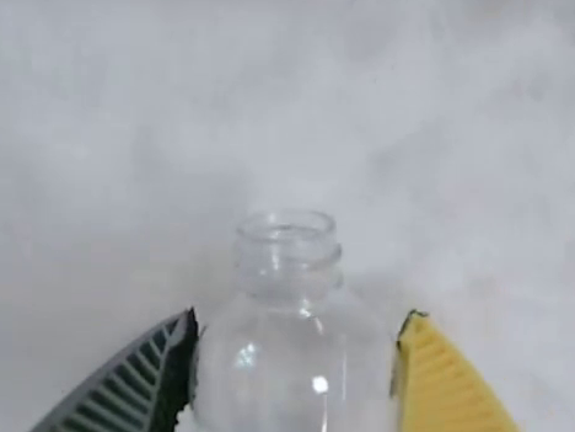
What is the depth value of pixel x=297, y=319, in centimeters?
Seen from the camera, pixel x=297, y=319 lies at a depth of 12.5 cm.
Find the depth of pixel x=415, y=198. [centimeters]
The camera sees pixel x=415, y=198 at a depth of 12.8 cm.
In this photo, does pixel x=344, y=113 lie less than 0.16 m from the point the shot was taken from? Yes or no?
Yes.
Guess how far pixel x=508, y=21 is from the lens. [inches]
The distance from the camera to pixel x=508, y=21 is 4.7 in.
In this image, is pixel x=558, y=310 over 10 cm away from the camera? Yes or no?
Yes.
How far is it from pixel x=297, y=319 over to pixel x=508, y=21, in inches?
The Euclidean distance from pixel x=297, y=319 to pixel x=508, y=21 measures 3.0 in.
